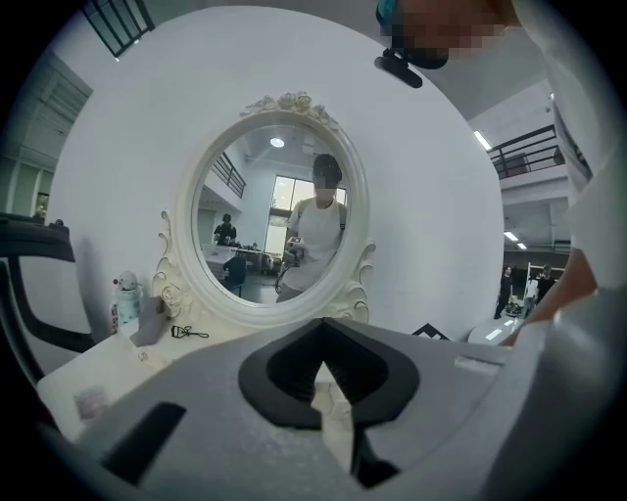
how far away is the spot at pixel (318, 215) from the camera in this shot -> ~42.7 cm
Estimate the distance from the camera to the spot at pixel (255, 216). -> ~39.6 cm
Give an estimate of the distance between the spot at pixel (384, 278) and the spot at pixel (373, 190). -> ~28.5 cm
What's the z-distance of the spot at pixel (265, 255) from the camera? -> ~40.6 cm
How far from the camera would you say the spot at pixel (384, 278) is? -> ~45.7 cm
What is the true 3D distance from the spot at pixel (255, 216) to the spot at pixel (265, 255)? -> ~11.6 cm
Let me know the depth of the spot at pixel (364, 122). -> ~41.4 cm
